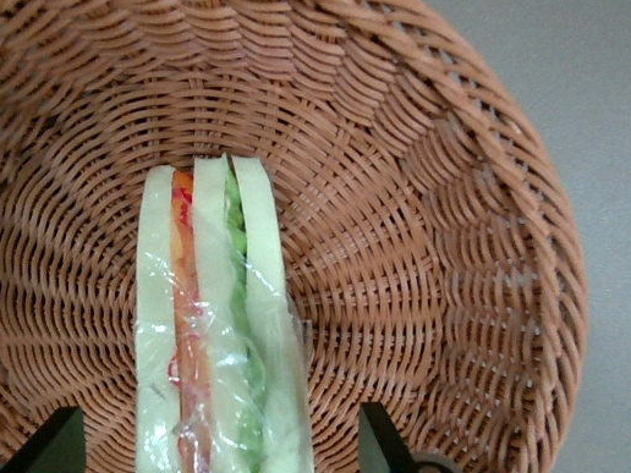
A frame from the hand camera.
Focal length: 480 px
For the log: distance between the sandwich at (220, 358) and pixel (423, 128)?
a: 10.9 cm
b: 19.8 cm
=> a
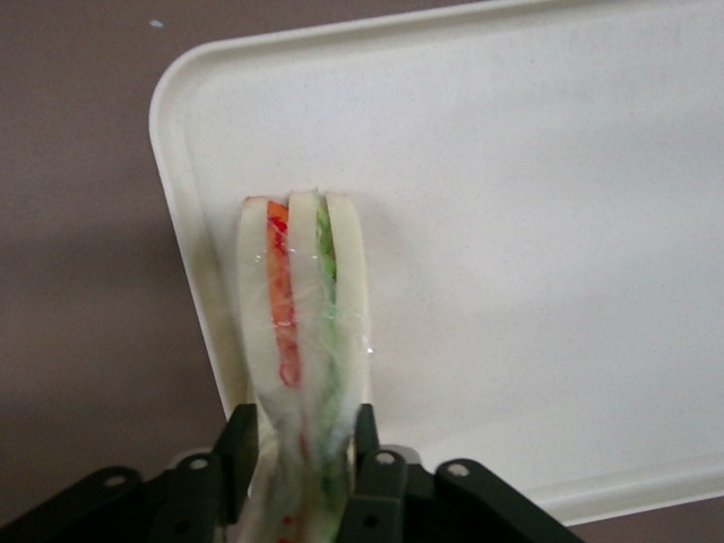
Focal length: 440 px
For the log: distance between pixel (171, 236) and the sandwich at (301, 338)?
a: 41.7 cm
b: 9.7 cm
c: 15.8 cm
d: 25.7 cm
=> b
